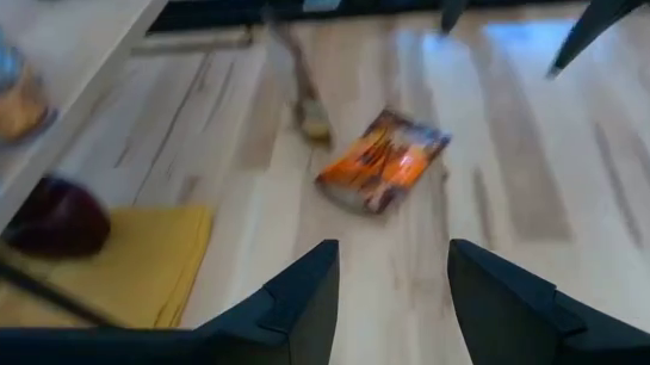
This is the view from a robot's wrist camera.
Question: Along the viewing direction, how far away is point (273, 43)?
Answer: 13.7 in

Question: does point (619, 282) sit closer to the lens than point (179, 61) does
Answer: yes

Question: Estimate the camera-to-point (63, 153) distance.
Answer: 17.9 in

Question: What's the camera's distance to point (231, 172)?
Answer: 15.6 in

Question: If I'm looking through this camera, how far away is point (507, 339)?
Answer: 2.6 in

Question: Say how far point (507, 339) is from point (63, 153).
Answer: 20.2 in

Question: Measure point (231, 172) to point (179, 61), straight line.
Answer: 9.5 in

